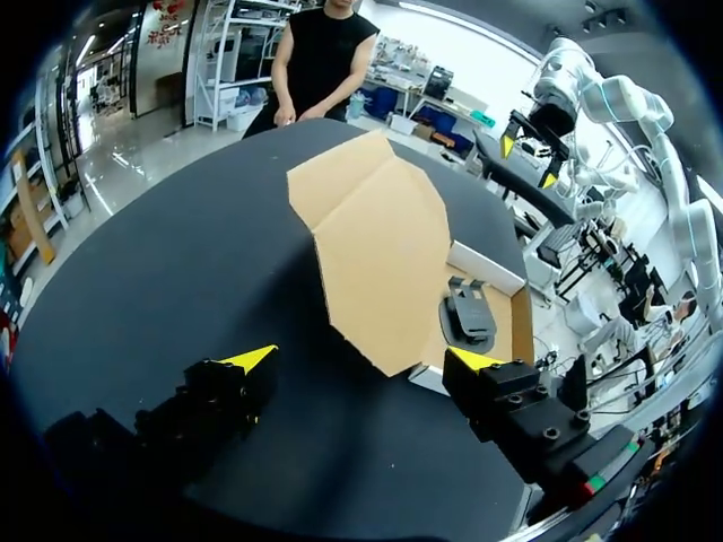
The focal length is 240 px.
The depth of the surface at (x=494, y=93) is 302 centimeters.
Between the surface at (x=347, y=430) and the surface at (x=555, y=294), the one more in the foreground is the surface at (x=347, y=430).
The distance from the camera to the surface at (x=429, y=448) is 16 centimeters.
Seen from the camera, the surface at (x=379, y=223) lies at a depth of 19 centimeters.
